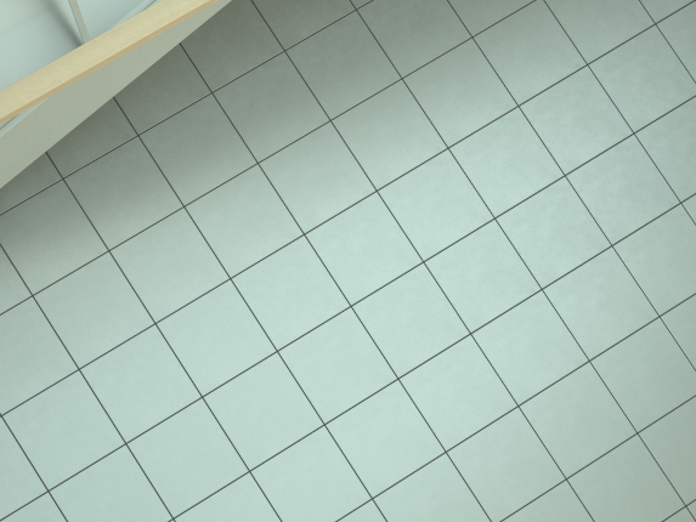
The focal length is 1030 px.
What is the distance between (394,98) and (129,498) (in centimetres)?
181

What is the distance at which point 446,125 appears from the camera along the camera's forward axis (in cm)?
415

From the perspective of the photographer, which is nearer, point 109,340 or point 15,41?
point 15,41

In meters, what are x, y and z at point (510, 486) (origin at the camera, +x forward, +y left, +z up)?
(3.71, -0.60, -0.81)

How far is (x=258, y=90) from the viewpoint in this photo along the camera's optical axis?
13.6ft

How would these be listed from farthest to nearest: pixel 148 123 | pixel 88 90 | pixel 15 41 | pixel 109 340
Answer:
1. pixel 148 123
2. pixel 109 340
3. pixel 88 90
4. pixel 15 41

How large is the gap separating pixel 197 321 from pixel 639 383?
65.3 inches

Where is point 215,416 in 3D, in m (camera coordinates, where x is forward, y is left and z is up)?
(3.73, 0.48, -0.56)

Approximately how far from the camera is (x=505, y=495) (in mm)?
3692

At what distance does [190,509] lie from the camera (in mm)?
3612

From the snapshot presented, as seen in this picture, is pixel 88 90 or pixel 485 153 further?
pixel 485 153

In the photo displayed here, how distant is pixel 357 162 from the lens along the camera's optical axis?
4.09m

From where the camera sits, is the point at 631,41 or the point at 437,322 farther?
the point at 631,41

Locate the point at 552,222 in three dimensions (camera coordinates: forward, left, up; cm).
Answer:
(405, -77, 13)

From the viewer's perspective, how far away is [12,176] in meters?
3.69

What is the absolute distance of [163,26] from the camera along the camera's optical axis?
10.7ft

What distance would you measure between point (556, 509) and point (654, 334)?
2.51 feet

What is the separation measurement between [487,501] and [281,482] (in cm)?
76

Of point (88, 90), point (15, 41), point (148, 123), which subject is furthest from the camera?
point (148, 123)

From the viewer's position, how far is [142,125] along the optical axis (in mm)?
4081

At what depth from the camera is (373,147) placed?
4.10m

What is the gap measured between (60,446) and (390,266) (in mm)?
1381

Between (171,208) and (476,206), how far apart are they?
1141mm
